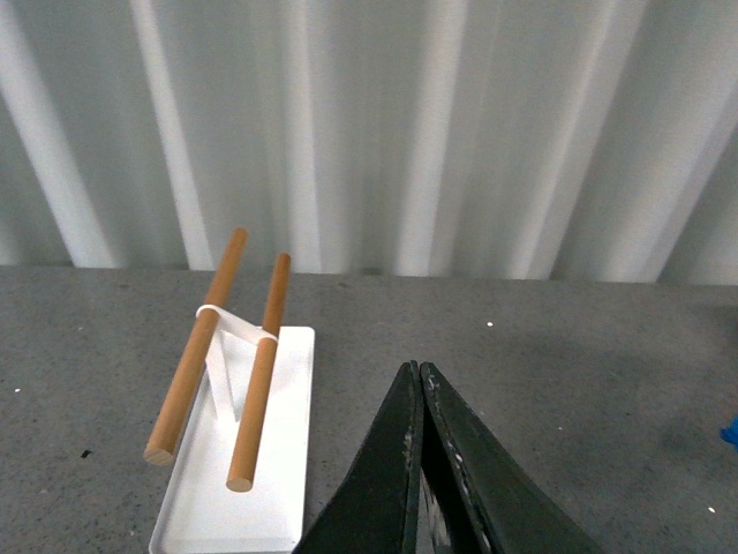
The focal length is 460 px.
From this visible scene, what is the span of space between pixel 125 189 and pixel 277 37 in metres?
0.28

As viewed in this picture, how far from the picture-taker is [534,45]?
1.623ft

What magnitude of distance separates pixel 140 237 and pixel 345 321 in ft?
1.05

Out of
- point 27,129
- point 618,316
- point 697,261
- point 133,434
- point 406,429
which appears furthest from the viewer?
point 697,261

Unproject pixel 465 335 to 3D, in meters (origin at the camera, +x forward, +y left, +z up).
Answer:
(0.546, -0.115, -0.061)

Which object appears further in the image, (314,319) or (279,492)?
(314,319)

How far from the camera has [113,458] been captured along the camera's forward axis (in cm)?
38.7

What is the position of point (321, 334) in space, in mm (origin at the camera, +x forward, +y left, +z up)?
(536, 55, -58)

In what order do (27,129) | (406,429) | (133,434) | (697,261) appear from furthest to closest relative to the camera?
(697,261) > (27,129) > (133,434) > (406,429)

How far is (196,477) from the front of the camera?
37.6cm

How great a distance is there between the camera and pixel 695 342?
563mm

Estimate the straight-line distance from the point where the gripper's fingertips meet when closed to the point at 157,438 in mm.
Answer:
195

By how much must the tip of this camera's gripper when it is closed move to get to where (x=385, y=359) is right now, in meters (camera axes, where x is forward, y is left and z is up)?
(0.403, -0.010, -0.061)

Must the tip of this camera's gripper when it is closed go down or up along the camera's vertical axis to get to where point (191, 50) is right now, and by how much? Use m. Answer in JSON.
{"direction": "up", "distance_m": 0.263}

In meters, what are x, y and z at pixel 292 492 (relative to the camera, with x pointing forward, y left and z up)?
(0.368, 0.061, -0.167)

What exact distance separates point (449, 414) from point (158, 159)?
58.4 centimetres

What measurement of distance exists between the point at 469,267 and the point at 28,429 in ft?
1.77

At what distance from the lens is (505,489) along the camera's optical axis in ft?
0.21

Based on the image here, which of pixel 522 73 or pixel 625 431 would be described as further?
pixel 522 73

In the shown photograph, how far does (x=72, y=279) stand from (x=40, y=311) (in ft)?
0.22

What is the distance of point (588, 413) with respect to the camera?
0.46 m

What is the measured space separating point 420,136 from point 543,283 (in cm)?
28.1

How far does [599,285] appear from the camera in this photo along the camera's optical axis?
661 millimetres

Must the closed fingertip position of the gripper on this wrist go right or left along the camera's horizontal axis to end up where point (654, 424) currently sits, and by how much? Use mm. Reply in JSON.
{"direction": "right", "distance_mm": 274}

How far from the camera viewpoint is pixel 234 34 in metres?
0.48

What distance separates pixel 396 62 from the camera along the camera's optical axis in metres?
0.50
